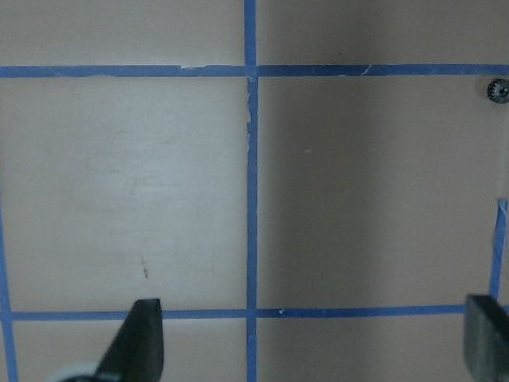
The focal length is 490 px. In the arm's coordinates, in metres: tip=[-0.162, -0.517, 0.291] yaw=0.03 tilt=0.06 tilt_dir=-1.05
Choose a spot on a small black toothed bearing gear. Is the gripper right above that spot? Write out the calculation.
Small black toothed bearing gear: pixel (499, 89)
Where the gripper would land: (278, 136)
Offset right in the image ≈ 0.198 m
Offset up in the image ≈ 0.040 m
Image right, in the arm's axes = (cos(yaw), sin(yaw)) = (cos(0.03), sin(0.03)) = (1.000, 0.030)
Image up, in the arm's axes = (-sin(yaw), cos(yaw)) = (-0.030, 1.000)
Move = offset right × image right + offset up × image up = 0.198 × (1.000, 0.030) + 0.040 × (-0.030, 1.000) = (0.197, 0.046) m
Target = tip + move = (-0.162, -0.517) + (0.197, 0.046) = (0.035, -0.471) m
Length of the move = √(0.197² + 0.046²) = 0.202 m
Lined up (within 0.02 m)? 0.202 ≥ 0.02, so no
